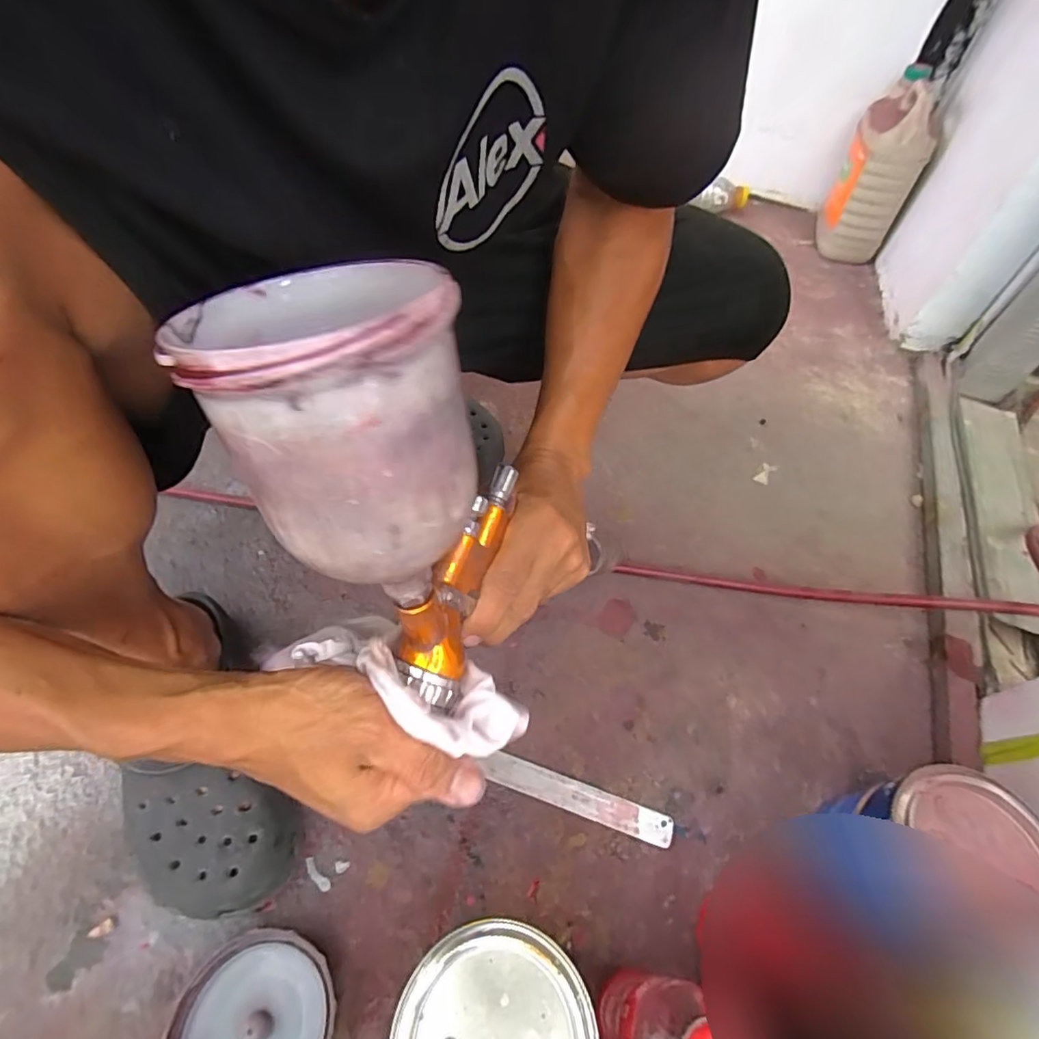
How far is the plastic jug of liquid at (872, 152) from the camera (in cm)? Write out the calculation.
Endpoints: (927, 65), (839, 263)
Physical span ≈ 38.9 cm
Span in the image = √((927 - 839)² + (263 - 65)²) = 217 px
Focal length ≈ 540 px
Distance = focal length · physical span / span in the image = 540 · 38.9 / 217 = 96.8 cm
